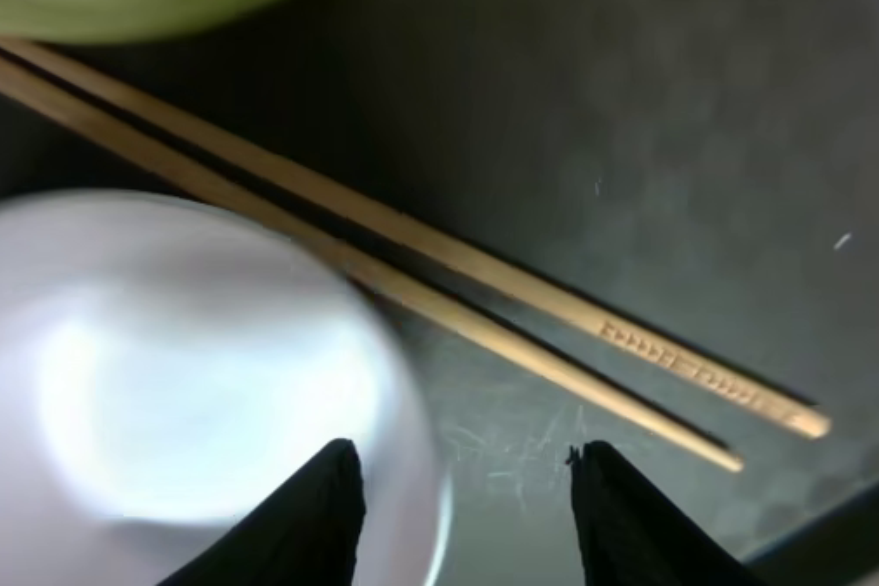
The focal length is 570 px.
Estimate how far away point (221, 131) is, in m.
0.142
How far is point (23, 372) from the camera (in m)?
0.138
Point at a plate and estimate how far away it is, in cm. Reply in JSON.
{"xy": [147, 353], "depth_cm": 14.6}
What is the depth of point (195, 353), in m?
0.147
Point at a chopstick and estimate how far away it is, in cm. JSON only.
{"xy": [409, 232], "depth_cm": 14.8}
